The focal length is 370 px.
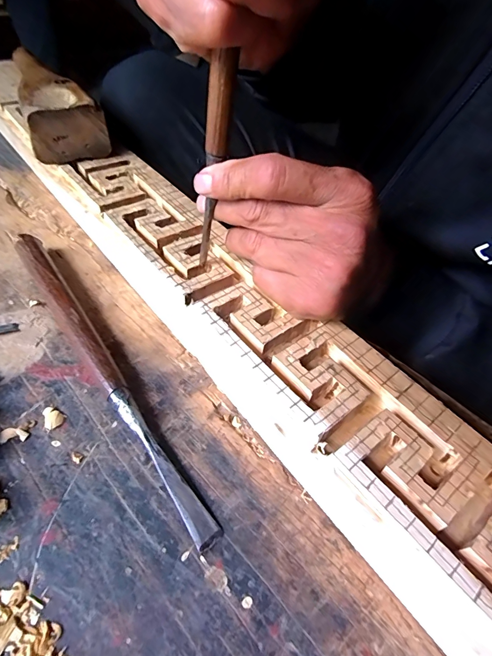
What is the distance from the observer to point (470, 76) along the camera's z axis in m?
0.19

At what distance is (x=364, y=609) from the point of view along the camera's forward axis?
162 mm

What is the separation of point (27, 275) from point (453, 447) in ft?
1.00

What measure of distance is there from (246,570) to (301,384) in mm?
92

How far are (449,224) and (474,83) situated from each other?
7.1 centimetres

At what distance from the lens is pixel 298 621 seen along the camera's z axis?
15.8 cm

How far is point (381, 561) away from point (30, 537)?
0.528 ft

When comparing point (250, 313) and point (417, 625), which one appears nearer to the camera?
point (417, 625)

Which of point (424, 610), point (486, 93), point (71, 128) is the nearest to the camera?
point (424, 610)

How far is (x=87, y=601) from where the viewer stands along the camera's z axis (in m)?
0.16

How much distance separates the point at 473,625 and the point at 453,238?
188 millimetres

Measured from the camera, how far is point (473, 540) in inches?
6.18

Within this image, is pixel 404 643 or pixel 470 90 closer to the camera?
pixel 404 643

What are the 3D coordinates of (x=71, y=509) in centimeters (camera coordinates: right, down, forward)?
(-8.6, 8.9, 18.0)

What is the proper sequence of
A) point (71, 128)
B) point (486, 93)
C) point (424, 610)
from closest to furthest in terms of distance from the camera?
1. point (424, 610)
2. point (486, 93)
3. point (71, 128)

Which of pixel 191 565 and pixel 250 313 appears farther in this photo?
pixel 250 313

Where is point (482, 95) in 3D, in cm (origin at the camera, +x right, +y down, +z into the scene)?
(12.1, -11.8, 18.7)

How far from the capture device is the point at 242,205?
20.9cm

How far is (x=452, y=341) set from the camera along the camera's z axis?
247mm

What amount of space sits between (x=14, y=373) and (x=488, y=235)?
28.9 cm

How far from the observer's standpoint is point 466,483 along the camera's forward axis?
0.17 meters

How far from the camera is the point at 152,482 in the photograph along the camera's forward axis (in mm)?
191

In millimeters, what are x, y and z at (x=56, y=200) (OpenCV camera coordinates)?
(-182, -123, 354)
